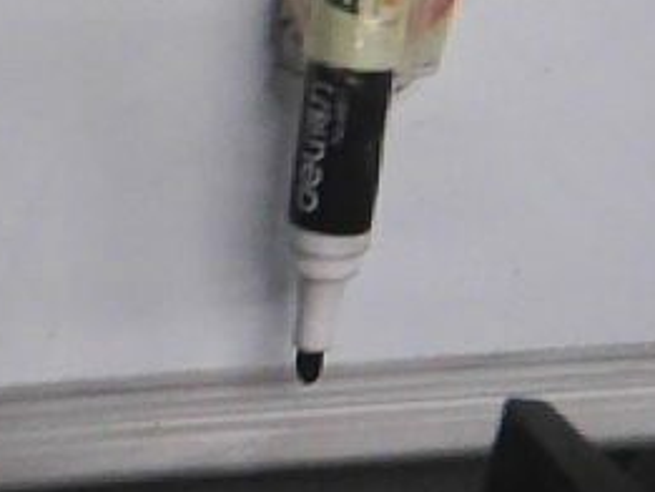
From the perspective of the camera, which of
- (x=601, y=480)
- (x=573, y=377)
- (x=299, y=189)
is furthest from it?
(x=573, y=377)

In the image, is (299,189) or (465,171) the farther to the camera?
(465,171)

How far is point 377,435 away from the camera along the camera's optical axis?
0.795 ft

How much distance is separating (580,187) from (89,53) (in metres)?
0.10

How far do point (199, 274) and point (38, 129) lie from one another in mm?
40

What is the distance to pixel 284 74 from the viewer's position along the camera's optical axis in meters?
0.22

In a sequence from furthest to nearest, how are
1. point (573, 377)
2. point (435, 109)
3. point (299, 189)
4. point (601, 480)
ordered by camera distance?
point (573, 377) → point (435, 109) → point (299, 189) → point (601, 480)

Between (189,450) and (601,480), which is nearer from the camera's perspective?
(601,480)

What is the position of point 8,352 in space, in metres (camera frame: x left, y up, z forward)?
(0.059, -0.020, 0.229)

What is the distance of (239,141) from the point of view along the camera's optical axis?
0.731ft

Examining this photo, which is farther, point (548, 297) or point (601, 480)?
point (548, 297)

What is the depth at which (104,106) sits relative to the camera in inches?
8.53

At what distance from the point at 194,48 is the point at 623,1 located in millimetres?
78

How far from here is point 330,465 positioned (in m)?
0.24

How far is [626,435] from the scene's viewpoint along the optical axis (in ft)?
0.83

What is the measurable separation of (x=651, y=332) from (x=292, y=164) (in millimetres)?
79

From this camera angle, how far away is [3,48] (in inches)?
8.29

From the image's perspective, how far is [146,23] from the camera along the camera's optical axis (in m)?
0.21

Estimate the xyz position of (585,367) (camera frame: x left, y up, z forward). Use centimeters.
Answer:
(-5.0, -2.3, 24.8)

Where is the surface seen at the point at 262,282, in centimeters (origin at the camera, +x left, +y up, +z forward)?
(1.2, -0.7, 23.2)

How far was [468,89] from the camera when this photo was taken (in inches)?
8.92

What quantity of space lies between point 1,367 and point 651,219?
12.5 centimetres

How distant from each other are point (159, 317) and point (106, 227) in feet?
0.07
